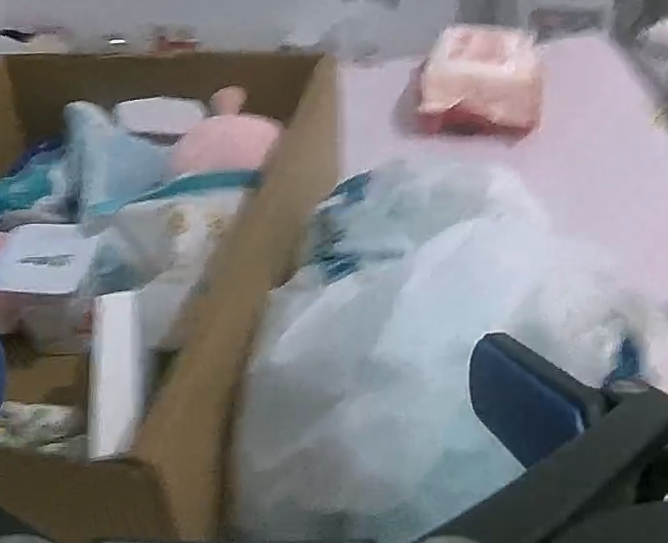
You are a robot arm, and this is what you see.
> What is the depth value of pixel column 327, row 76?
51.0 cm
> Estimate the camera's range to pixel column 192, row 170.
50.0 cm
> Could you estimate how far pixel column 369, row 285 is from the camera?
30.6 cm
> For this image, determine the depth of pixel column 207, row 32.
183.1 cm
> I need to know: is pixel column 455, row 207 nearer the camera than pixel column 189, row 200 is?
yes
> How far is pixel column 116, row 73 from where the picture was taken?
57.4 cm
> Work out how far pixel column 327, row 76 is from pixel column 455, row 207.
19.3 cm
